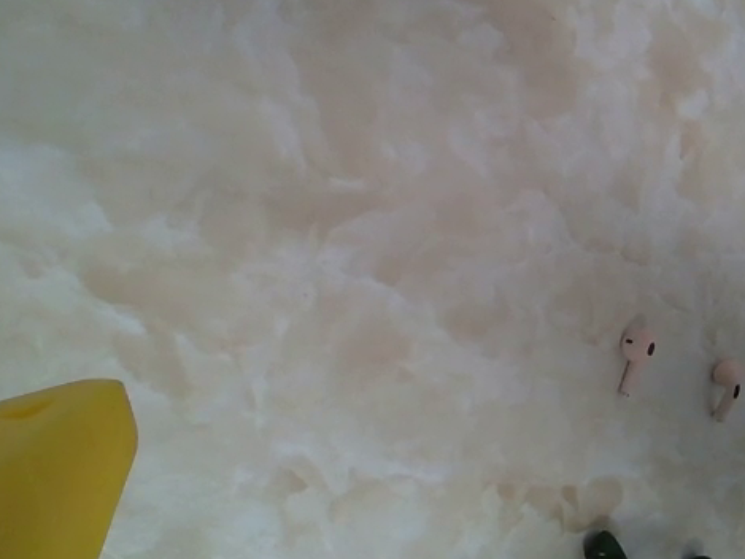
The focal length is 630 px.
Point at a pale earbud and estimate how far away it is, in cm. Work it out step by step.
Position in the image: (726, 373)
Opposite edges: (727, 359), (727, 415)
Apparent span = 415 - 359 = 56 px
Real span ≈ 2.9 cm
Depth = focal length · real span / apparent span = 630 · 2.9 / 56 = 32.6 cm
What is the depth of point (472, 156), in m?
0.259
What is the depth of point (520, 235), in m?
0.271
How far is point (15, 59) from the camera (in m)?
0.182
